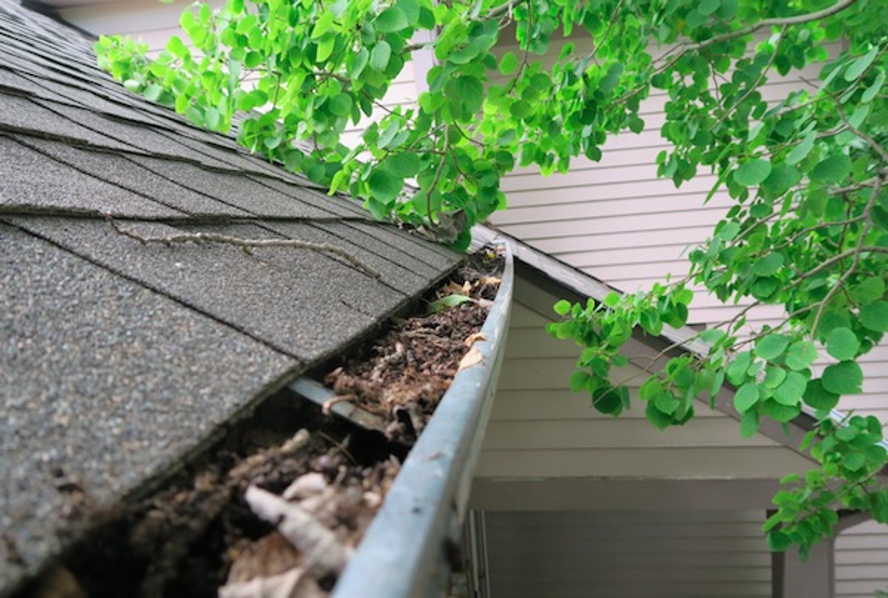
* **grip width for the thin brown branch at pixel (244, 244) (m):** 0.009
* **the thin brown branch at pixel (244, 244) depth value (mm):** 702
